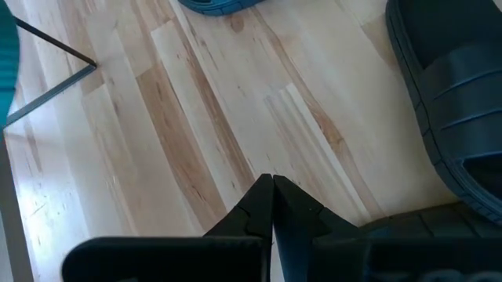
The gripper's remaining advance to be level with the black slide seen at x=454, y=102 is 3 in.
